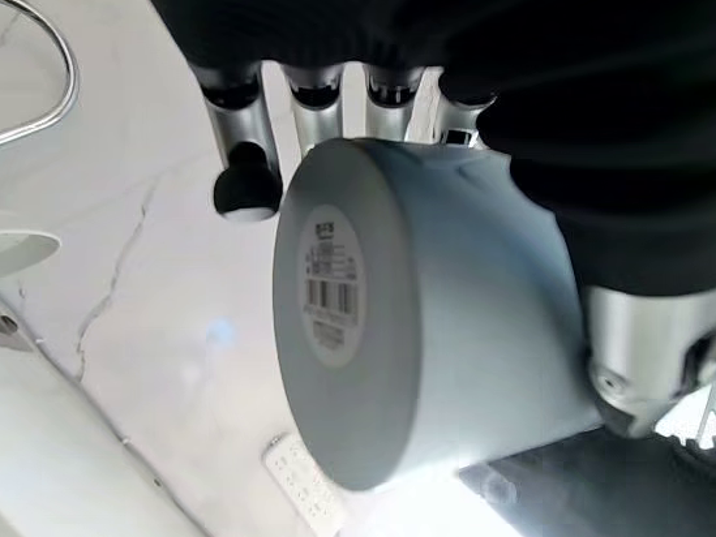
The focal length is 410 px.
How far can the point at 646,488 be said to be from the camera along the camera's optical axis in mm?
107

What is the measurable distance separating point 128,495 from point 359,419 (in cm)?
44.2

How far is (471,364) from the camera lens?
0.075m

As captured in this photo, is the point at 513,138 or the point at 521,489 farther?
the point at 521,489

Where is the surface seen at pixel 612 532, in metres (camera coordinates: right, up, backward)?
(0.069, -0.072, -0.106)

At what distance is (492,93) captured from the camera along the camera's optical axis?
6.3 centimetres

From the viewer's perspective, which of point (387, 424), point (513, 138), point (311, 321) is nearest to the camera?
point (513, 138)

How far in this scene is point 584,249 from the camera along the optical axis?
0.063m

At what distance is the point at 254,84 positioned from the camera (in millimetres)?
117

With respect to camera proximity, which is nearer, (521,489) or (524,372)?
(524,372)

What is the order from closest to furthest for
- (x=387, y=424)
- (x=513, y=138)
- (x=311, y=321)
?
(x=513, y=138) → (x=387, y=424) → (x=311, y=321)

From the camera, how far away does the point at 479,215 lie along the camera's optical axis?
0.079 meters

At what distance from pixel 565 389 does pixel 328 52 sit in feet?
0.267

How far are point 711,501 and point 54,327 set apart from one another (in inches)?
28.46

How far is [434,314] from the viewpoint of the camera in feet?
0.235

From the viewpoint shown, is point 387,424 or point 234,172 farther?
point 234,172

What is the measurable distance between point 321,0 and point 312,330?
0.071m

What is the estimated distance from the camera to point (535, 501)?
11.9 centimetres

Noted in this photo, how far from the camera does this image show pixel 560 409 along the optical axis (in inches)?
3.35

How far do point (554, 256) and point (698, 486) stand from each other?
8.6cm

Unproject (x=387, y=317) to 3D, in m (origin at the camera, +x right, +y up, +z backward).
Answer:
(0.006, -0.009, -0.078)

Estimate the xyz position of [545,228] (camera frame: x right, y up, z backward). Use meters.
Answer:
(0.038, 0.008, -0.081)

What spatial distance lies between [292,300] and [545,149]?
0.260ft
